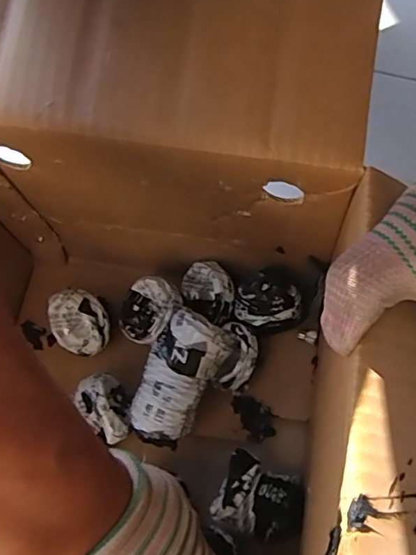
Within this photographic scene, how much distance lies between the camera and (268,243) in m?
0.366

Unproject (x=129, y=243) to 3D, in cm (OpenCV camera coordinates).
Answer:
(-6.0, -2.7, 42.1)

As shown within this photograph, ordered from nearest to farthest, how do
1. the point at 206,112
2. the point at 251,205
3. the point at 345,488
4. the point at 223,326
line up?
the point at 345,488, the point at 206,112, the point at 251,205, the point at 223,326

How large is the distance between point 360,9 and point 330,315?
162 millimetres

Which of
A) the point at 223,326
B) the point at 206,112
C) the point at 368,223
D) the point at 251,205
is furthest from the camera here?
the point at 223,326

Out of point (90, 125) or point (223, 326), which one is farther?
point (223, 326)

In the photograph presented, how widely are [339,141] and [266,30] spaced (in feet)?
0.228

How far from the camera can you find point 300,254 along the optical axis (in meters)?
0.370

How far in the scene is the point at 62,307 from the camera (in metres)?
0.409

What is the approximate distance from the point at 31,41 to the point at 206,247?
0.176m

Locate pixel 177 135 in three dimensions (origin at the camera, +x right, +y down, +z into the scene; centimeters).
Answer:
(-1.5, -7.2, 27.0)

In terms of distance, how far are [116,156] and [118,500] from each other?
0.175 metres

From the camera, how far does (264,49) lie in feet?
0.881

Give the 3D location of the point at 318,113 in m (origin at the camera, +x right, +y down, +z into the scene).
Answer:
(0.056, -0.083, 0.261)

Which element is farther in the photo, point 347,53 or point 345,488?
point 347,53

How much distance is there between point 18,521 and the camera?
208mm

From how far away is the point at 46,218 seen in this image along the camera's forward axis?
0.399 meters

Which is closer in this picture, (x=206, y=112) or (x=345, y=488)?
(x=345, y=488)

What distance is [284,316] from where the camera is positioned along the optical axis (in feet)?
1.244

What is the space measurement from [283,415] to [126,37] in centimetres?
27.5

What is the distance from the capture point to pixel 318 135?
25.9cm

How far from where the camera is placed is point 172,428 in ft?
1.176

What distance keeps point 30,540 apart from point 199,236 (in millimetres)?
227
